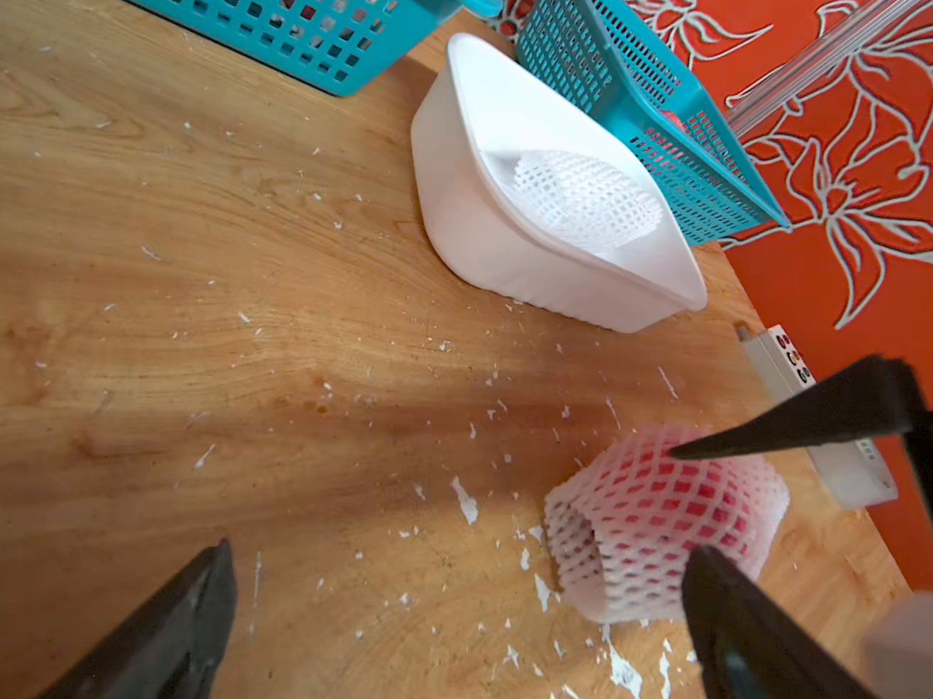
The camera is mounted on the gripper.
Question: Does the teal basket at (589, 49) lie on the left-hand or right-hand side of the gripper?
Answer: Right.

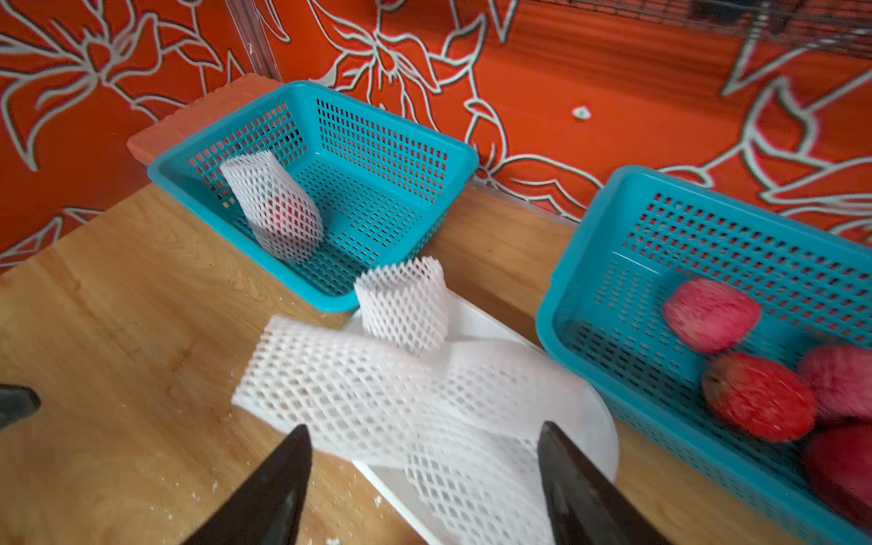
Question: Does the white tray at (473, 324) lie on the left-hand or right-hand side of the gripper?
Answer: Right.

